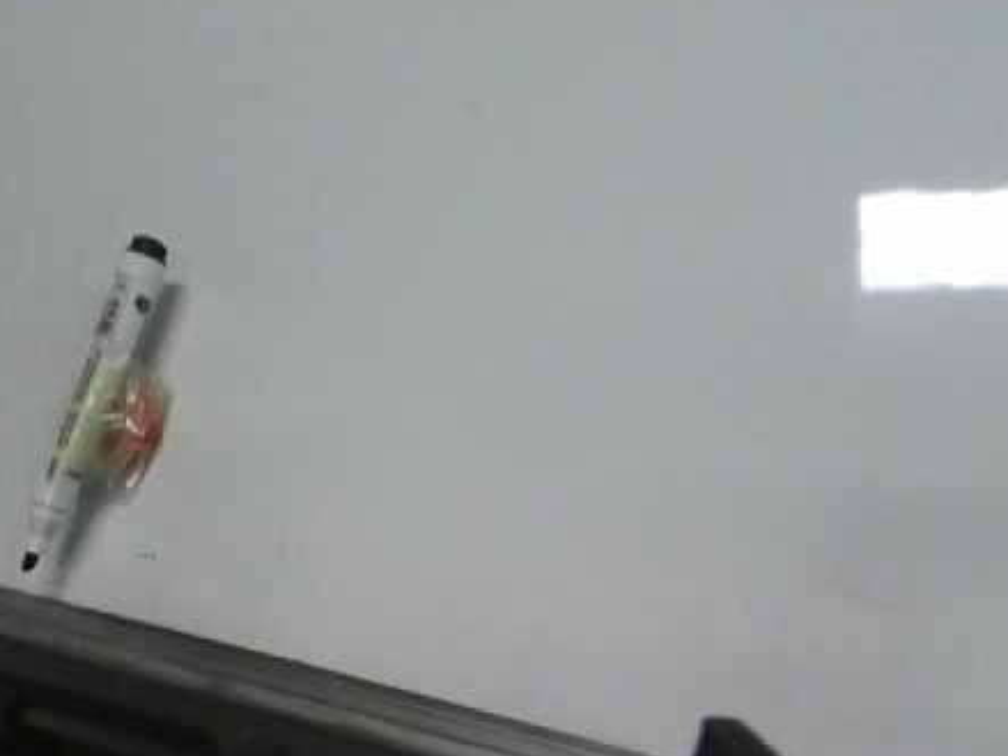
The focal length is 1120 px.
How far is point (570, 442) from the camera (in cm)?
35.5
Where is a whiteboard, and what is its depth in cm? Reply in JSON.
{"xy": [556, 433], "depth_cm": 35.7}
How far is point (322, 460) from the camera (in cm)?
39.3
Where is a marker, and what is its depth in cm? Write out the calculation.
Position in the image: (129, 304)
Edges: (26, 571), (154, 239)
Span in the image = √((154 - 26)² + (571 - 239)²) = 356 px
True span ≈ 13.0 cm
Distance from the camera = focal length · true span / span in the image = 1120 · 13.0 / 356 = 40.9 cm
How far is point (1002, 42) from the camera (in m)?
0.323
